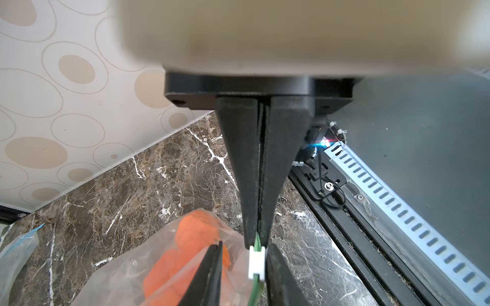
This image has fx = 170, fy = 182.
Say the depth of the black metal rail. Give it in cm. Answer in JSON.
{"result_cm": 23.8}
